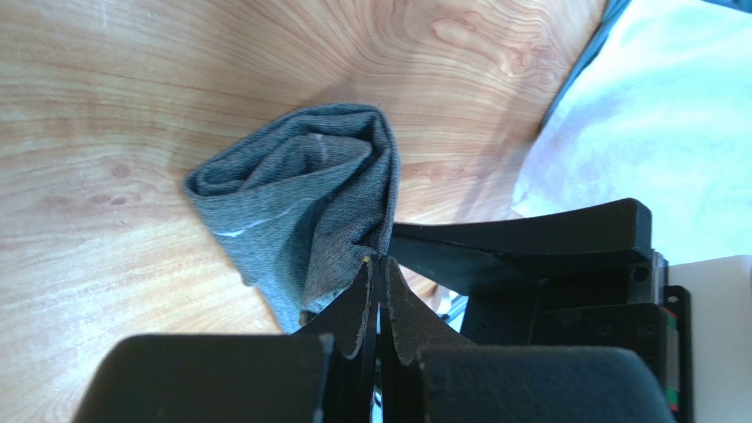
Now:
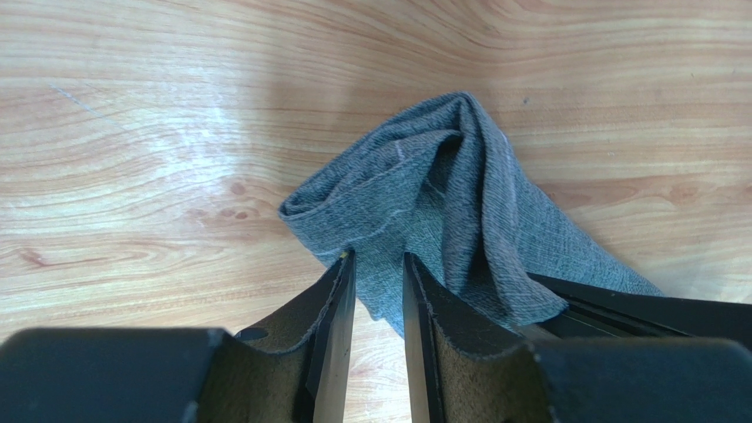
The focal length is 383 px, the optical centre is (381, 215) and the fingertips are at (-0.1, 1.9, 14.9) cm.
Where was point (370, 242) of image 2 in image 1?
[274, 222]
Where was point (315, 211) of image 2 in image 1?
[241, 194]
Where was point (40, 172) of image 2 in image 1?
out of view
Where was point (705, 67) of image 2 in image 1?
[476, 98]
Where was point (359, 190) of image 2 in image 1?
[291, 182]
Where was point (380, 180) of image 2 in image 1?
[315, 178]
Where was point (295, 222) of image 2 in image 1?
[212, 203]
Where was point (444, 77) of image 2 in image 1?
[335, 79]
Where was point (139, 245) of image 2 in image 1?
out of view
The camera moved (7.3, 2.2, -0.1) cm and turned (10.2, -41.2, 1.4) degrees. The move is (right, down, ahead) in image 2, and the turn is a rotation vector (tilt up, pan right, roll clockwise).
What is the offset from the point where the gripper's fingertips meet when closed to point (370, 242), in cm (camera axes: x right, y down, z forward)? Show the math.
Match in image 1: (274, 222)
Lens distortion: small
With the camera's turn undone = (274, 222) rotated by (-10.2, 41.2, -1.4) degrees = (567, 296)
Parallax in x = 567 - 370 = 197 px
Pixels from centre = 567 - 381 = 186 px
Depth = (focal length * move right - pixels from centre * move ahead) / parallax = (383 * 7.3 - 186 * (-0.1)) / 197 = (2795.9 - (-18.6)) / 197 = 2814.5 / 197 = 14.3 cm
Right of the camera = (x - centre x) * depth / focal length = (370 - 381) * 14.3 / 383 = -0.4 cm
Down from the camera = (y - centre y) * depth / focal length = (242 - 215) * 14.3 / 383 = 1.0 cm
From the fingertips = (right, down, depth) - fingertips = (-0.4, 1.0, 14.3) - (-0.1, 1.9, 14.9) = (-0.3, -0.9, -0.6) cm
Would closing now pinch that exact spot? maybe
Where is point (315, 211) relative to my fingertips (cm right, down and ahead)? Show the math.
Match in image 1: (241, 194)
Lens distortion: small
With the camera's turn undone = (241, 194) rotated by (-10.2, 41.2, -1.4) degrees = (530, 266)
Parallax in x = 530 - 315 = 215 px
Pixels from centre = 530 - 381 = 149 px
Depth = (focal length * move right - pixels from centre * move ahead) / parallax = (383 * 7.3 - 149 * (-0.1)) / 215 = (2795.9 - (-14.9)) / 215 = 2810.8 / 215 = 13.1 cm
Right of the camera = (x - centre x) * depth / focal length = (315 - 381) * 13.1 / 383 = -2.3 cm
Down from the camera = (y - centre y) * depth / focal length = (211 - 215) * 13.1 / 383 = -0.1 cm
From the fingertips = (right, down, depth) - fingertips = (-2.3, -0.1, 13.1) - (-0.1, 1.9, 14.9) = (-2.2, -2.0, -1.8) cm
Would closing now pinch that exact spot? no
